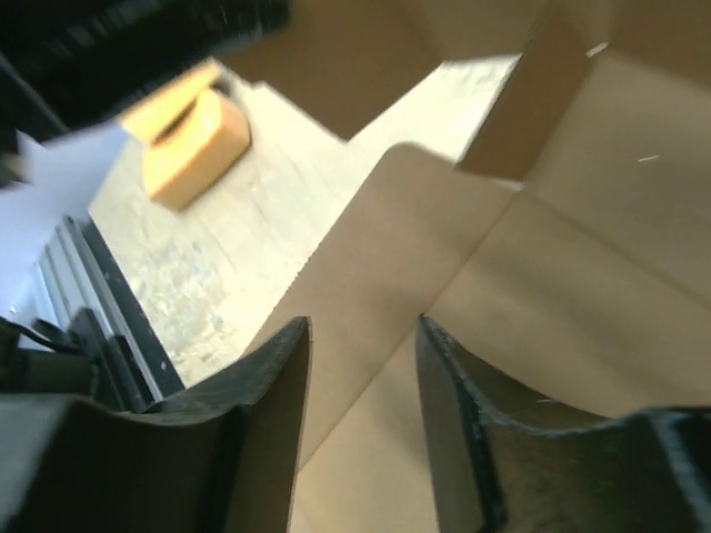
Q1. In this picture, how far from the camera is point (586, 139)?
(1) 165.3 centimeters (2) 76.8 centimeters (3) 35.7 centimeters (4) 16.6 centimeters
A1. (4) 16.6 centimeters

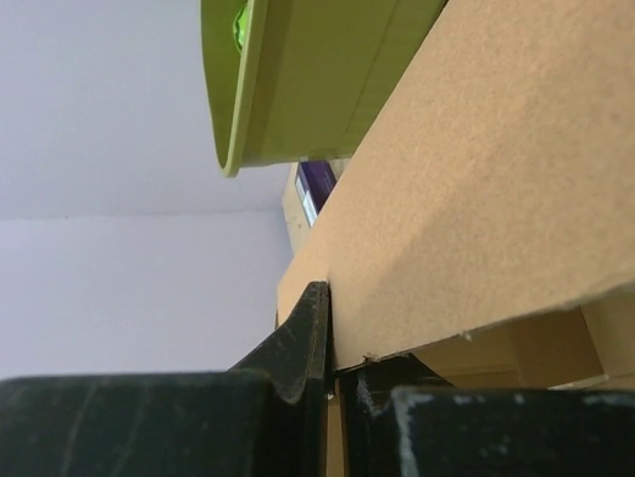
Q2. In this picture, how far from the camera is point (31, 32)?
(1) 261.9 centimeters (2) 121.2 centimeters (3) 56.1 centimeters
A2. (3) 56.1 centimeters

